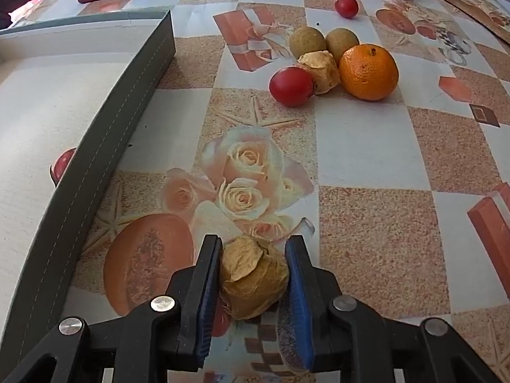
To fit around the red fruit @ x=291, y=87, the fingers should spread 0.025 m.
